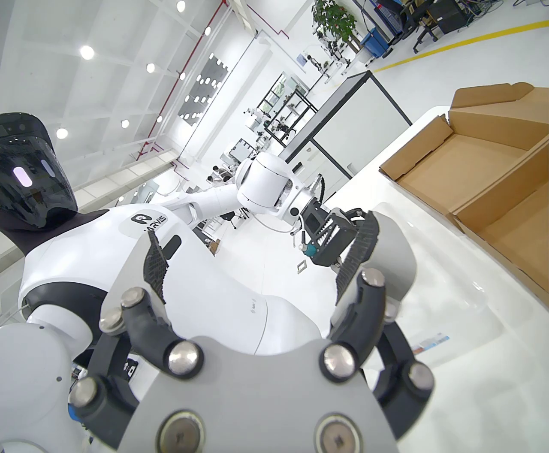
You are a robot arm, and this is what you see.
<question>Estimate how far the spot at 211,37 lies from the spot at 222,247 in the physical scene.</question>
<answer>~5.33 m</answer>
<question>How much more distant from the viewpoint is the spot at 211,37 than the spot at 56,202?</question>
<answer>by 4.63 m</answer>
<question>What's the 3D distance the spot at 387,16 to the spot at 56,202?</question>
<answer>Close to 5.41 m.</answer>
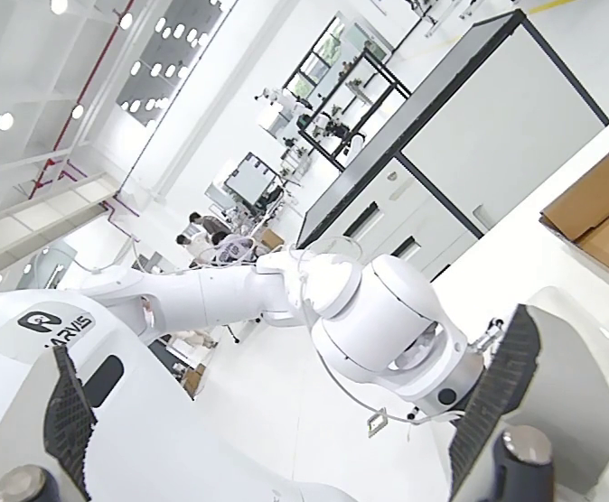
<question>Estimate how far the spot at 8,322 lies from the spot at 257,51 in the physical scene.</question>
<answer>~6.12 m</answer>
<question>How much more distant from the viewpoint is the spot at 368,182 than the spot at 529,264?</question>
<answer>by 0.37 m</answer>
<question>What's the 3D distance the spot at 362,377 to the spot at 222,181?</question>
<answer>Close to 5.72 m.</answer>
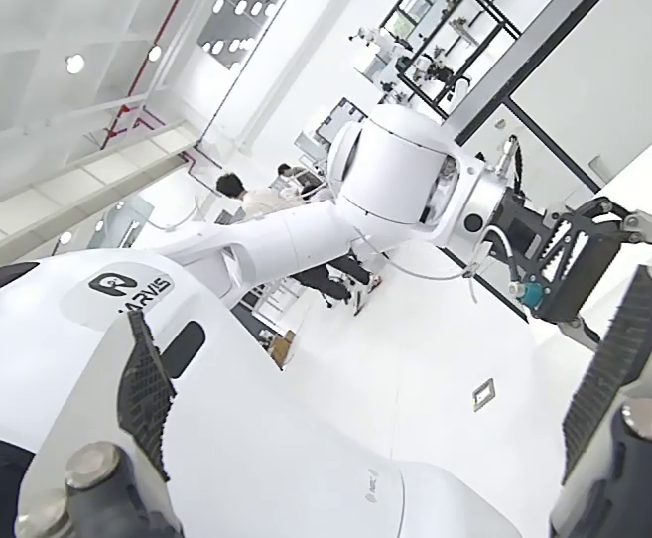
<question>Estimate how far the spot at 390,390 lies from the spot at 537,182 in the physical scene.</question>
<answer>~2.13 m</answer>
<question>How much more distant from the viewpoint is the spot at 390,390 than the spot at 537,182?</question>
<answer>by 1.90 m</answer>
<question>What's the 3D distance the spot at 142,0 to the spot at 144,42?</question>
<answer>Close to 0.56 m.</answer>
